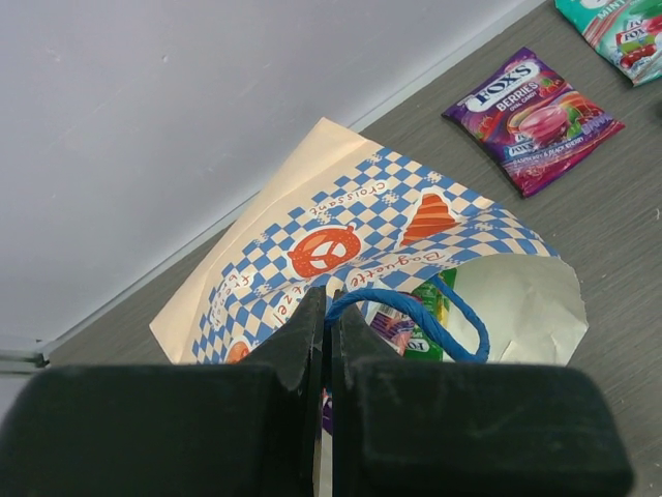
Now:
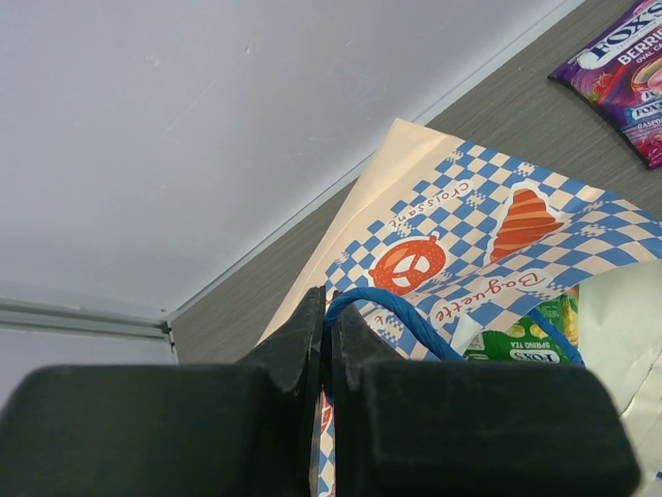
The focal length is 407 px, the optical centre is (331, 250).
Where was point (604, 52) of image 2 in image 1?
[486, 99]
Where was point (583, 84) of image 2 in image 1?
[471, 123]
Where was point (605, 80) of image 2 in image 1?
[488, 122]
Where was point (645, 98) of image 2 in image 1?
[518, 140]
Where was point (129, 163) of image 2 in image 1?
[12, 167]
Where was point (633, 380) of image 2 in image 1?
hidden
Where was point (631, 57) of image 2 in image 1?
[506, 105]
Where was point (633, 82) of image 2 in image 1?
[508, 125]
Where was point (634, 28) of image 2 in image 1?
[506, 82]
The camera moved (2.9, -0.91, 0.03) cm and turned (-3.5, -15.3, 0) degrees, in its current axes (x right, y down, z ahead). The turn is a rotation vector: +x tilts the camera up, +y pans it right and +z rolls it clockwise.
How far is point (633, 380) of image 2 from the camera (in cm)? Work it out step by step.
In image 1: hidden, so can't triangulate
Depth ≈ 33.8 cm
